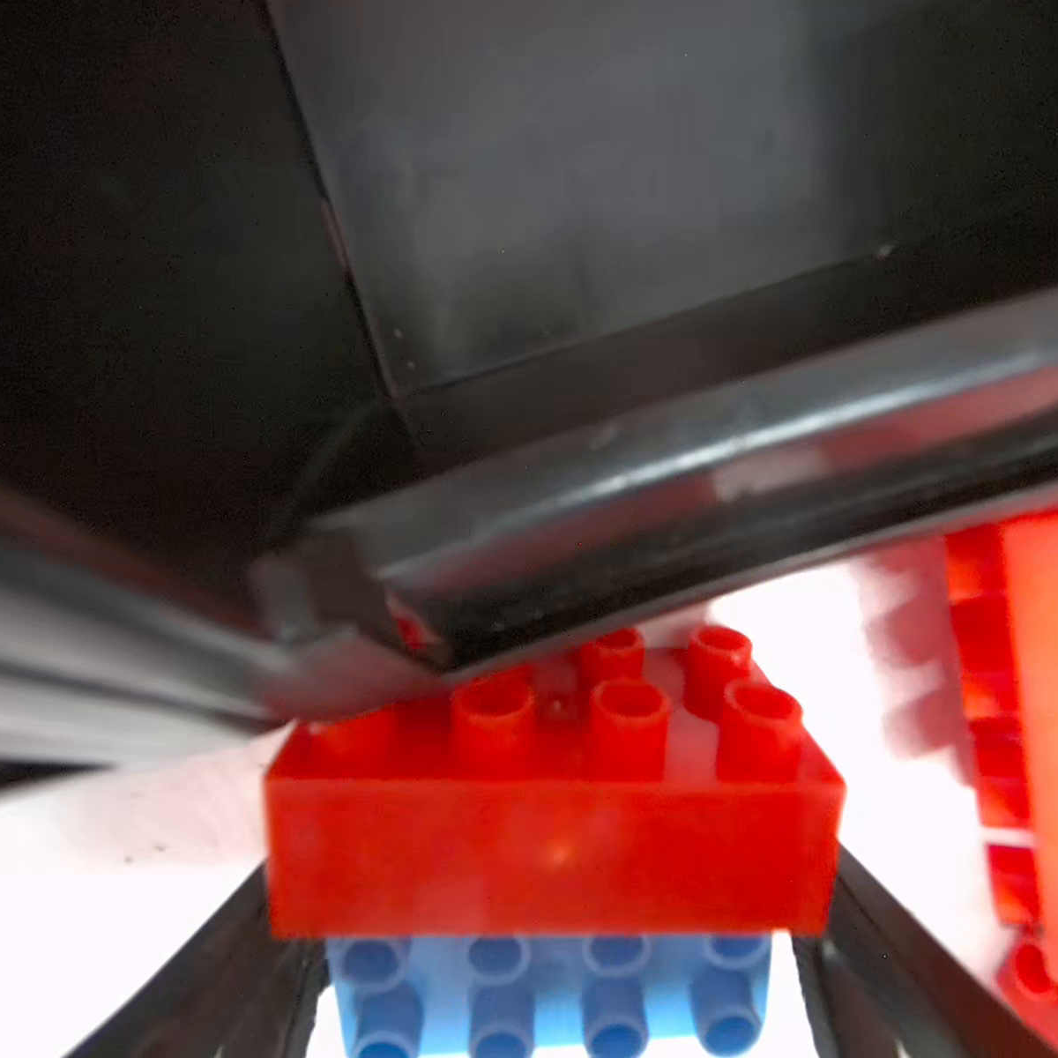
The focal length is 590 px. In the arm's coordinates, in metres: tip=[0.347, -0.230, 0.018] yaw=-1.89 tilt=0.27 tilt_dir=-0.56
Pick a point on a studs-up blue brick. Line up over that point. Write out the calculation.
Studs-up blue brick: pixel (486, 997)
Where the gripper would land: (556, 855)
Gap right in the image ≈ -0.010 m
Gap up in the image ≈ -0.004 m
Image right, in the arm's axes = (cos(yaw), sin(yaw)) = (cos(-1.89), sin(-1.89)) = (-0.314, -0.949)
Image up, in the arm's axes = (-sin(yaw), cos(yaw)) = (0.949, -0.314)
Move = gap right × image right + gap up × image up = -0.010 × (-0.314, -0.949) + (-0.004) × (0.949, -0.314) = (-0.001, 0.011) m
Target = tip + move = (0.347, -0.230) + (-0.001, 0.011) = (0.346, -0.219) m
Distance to move = √((-0.001)² + 0.011²) = 0.011 m
Lined up before the move (within 0.02 m)? 0.011 < 0.02, so yes
